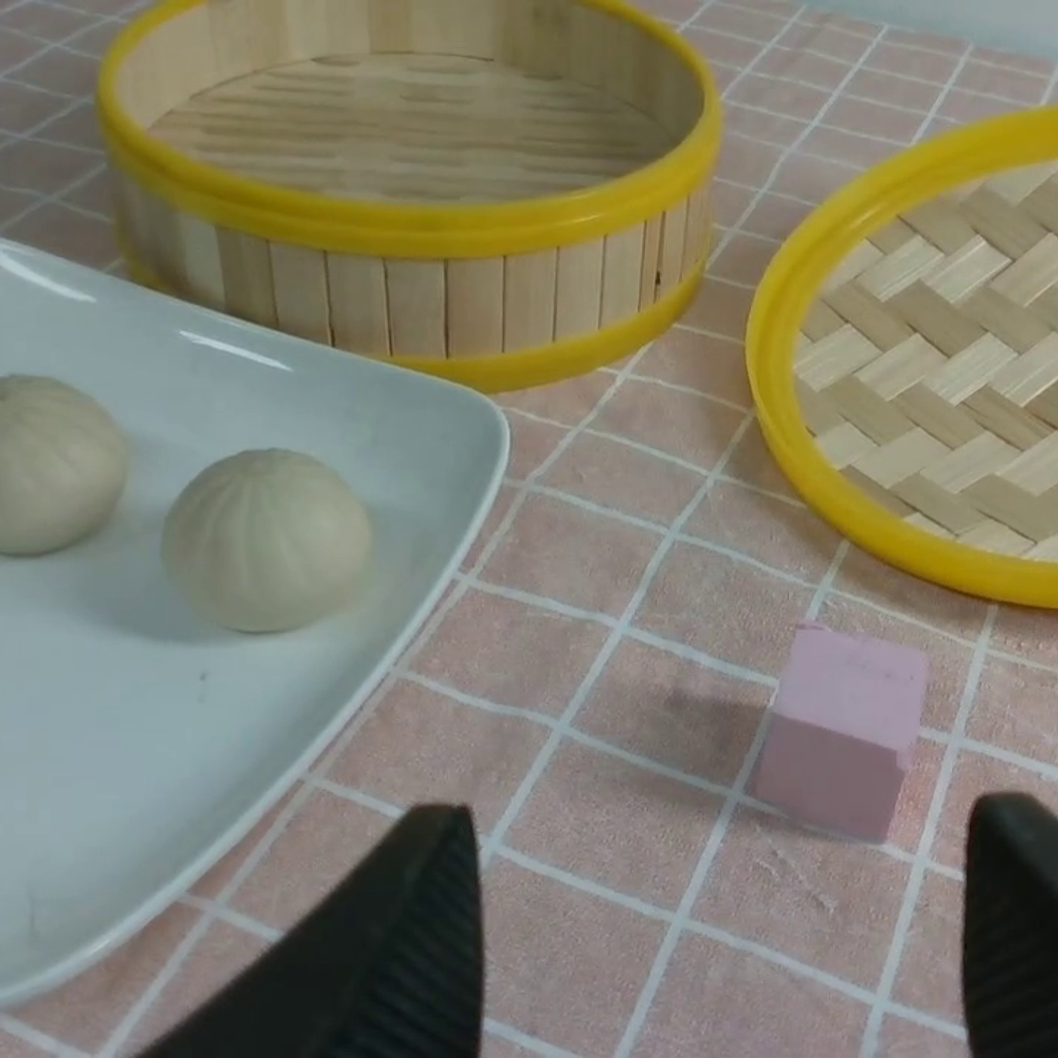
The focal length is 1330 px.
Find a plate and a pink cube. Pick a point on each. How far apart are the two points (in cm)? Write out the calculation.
Plate: at (0, 747), depth: about 32.5 cm
Pink cube: at (850, 695), depth: about 31.7 cm
Offset in the image plane: about 20.5 cm
Depth offset = 32.5 - 31.7 = 0.8 cm
Distance = sqrt(offset in the image plane^2 + depth offset^2) = sqrt(20.5^2 + 0.8^2) = 20.5 cm
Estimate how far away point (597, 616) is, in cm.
38.0
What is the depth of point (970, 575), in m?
0.39
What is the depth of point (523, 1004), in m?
0.29
